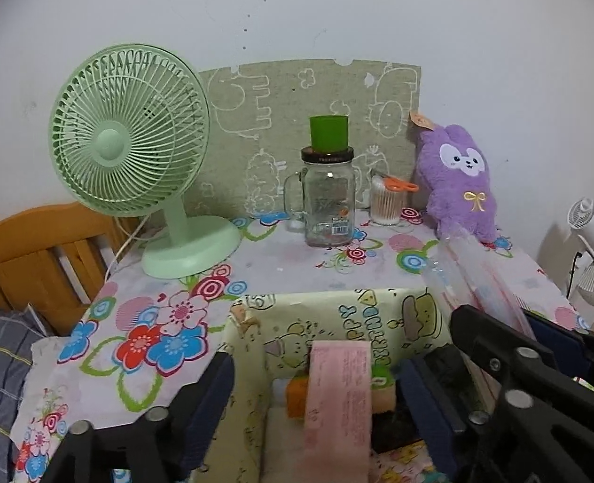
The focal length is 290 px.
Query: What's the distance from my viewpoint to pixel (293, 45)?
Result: 40.8 cm.
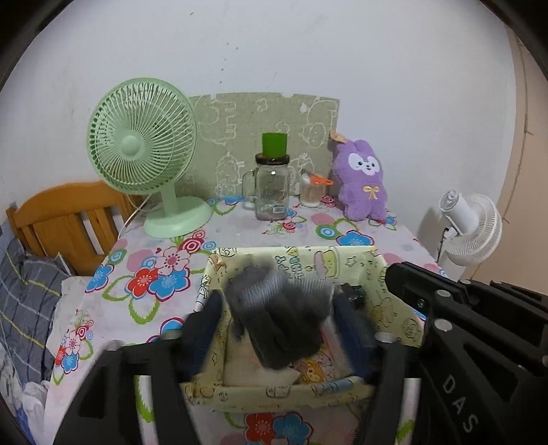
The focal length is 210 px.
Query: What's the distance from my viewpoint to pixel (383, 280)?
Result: 20.6 cm.
